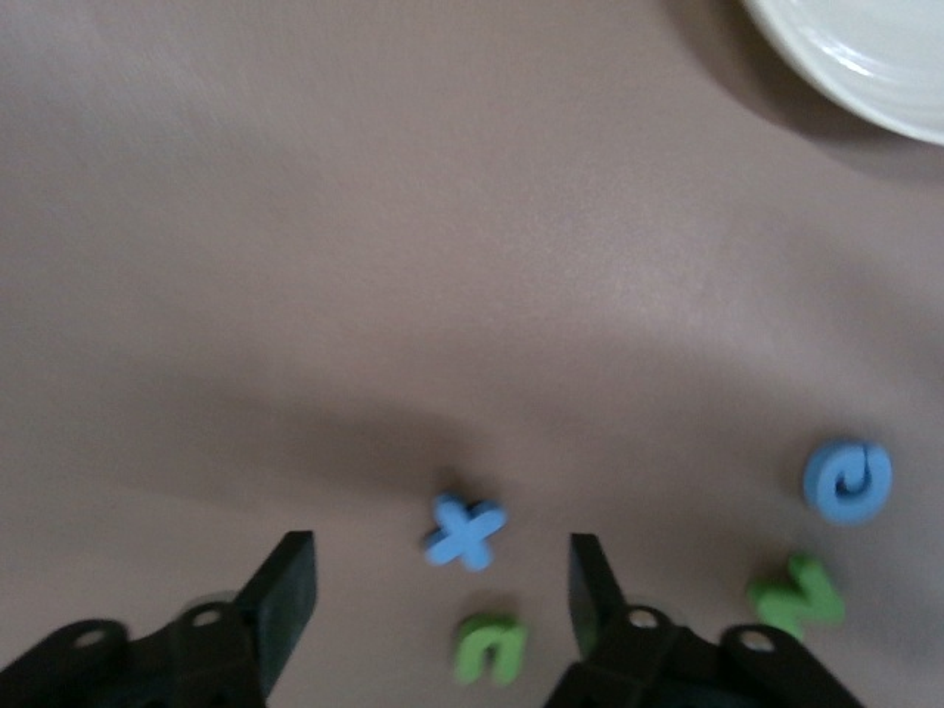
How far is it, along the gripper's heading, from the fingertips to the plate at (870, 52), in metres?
roughly 0.027 m
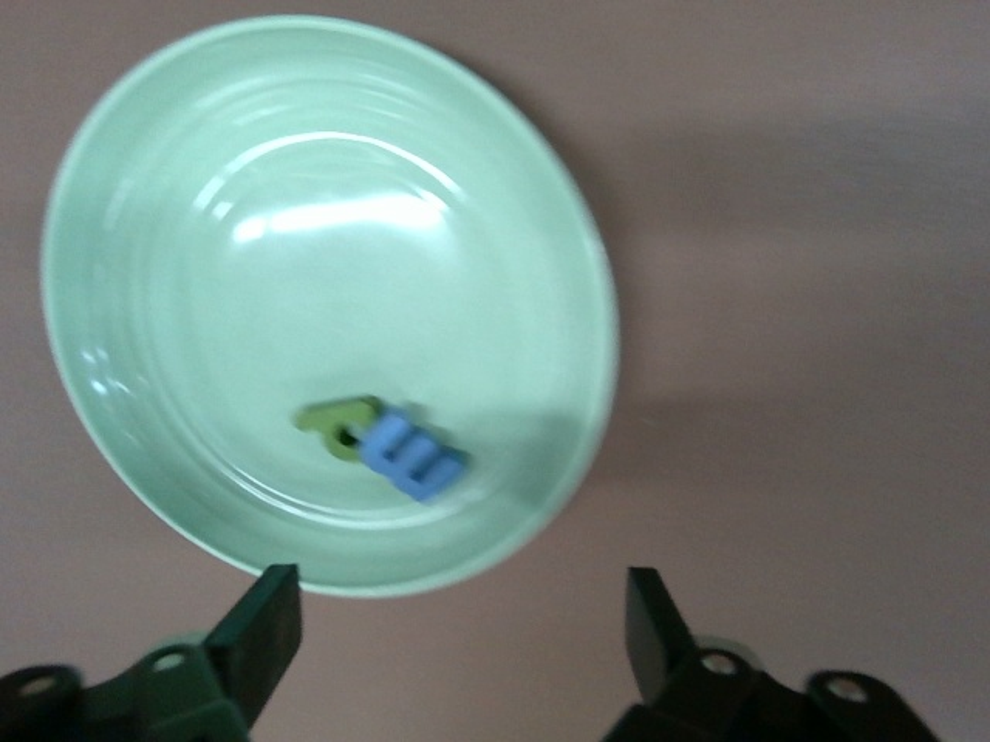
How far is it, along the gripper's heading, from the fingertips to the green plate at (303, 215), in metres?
roughly 0.059 m
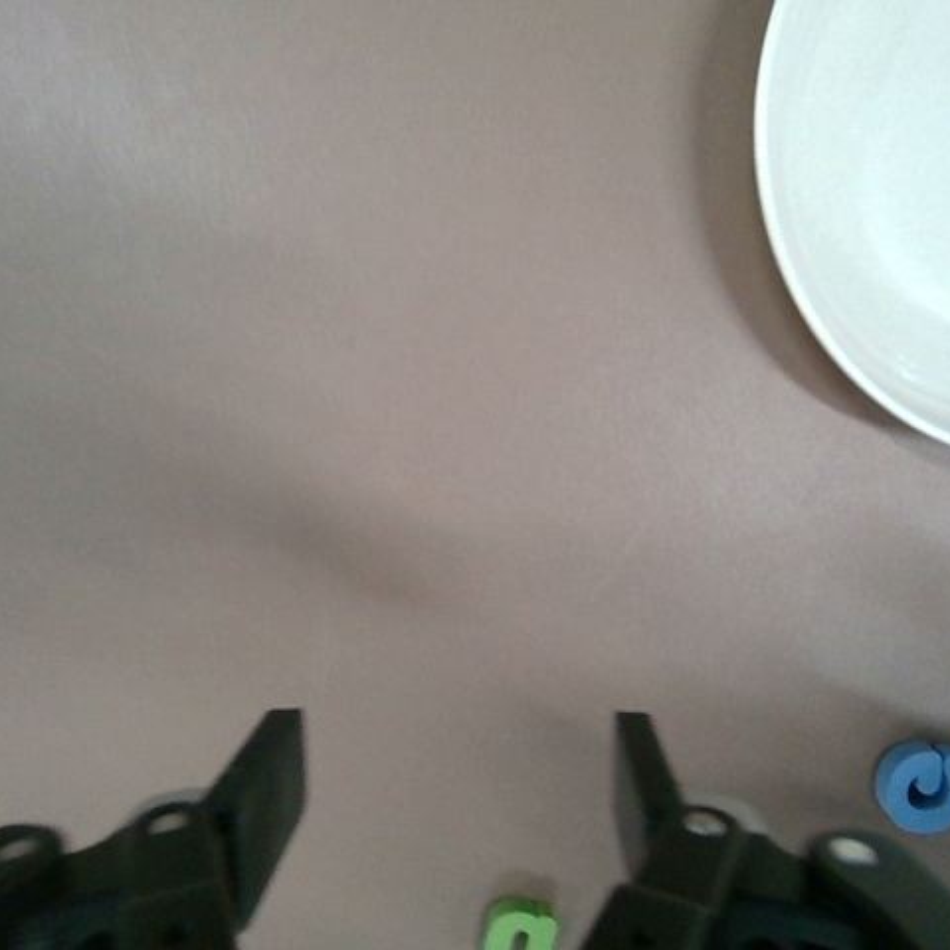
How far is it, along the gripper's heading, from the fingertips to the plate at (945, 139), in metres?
roughly 0.087 m
